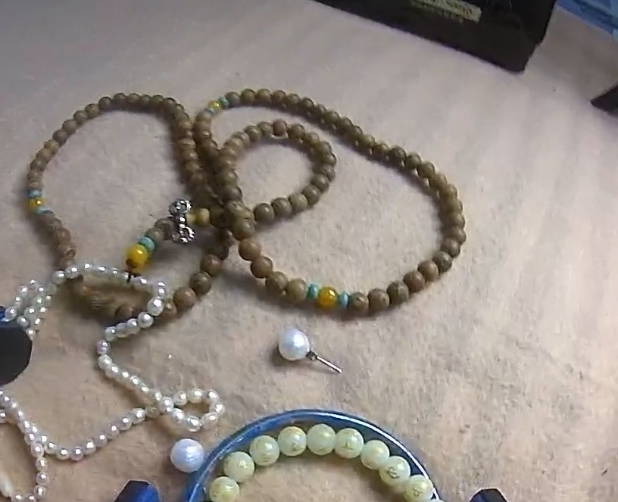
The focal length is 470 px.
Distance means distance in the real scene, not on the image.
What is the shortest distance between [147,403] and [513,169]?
0.16 meters

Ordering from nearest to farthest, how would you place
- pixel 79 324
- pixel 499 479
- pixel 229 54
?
pixel 499 479 → pixel 79 324 → pixel 229 54

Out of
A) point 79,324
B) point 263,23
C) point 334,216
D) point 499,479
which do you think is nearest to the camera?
point 499,479

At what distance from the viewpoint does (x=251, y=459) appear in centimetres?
10.6

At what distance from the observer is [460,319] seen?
0.449 ft

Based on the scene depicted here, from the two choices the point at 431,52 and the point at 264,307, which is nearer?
the point at 264,307

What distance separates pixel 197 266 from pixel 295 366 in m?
0.04

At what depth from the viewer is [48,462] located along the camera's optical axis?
0.341 ft

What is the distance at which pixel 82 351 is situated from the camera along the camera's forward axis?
0.12 m

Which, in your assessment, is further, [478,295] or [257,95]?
[257,95]

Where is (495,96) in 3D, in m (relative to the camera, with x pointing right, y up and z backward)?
(0.092, 0.083, -0.215)

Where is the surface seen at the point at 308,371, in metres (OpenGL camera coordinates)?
(0.000, -0.033, -0.125)

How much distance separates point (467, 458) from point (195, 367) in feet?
0.26

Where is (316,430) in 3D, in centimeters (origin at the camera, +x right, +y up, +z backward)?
(0.2, -4.5, -11.2)

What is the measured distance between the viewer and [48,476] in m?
0.10

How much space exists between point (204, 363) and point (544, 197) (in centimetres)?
14.5

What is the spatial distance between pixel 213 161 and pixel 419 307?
87 mm

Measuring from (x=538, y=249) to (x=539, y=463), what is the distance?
0.08 metres

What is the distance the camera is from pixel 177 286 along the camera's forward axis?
0.14 meters

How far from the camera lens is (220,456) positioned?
0.10 meters

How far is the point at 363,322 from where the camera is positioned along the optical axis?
135mm

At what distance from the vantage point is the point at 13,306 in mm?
132

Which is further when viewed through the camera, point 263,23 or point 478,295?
point 263,23
